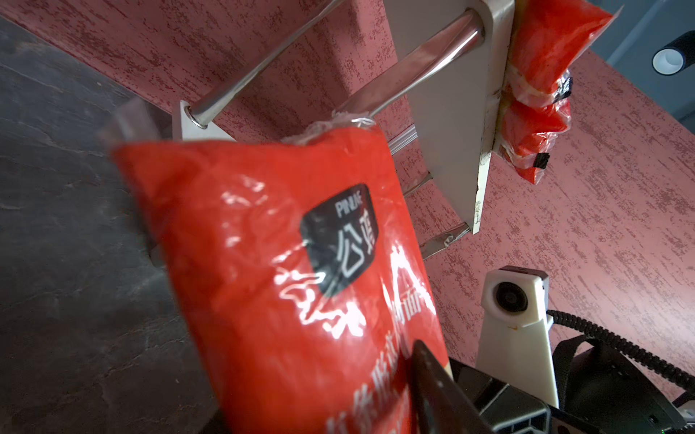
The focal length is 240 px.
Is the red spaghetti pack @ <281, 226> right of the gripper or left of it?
left
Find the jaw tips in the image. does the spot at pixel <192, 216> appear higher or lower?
higher
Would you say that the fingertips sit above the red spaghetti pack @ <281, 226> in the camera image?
no
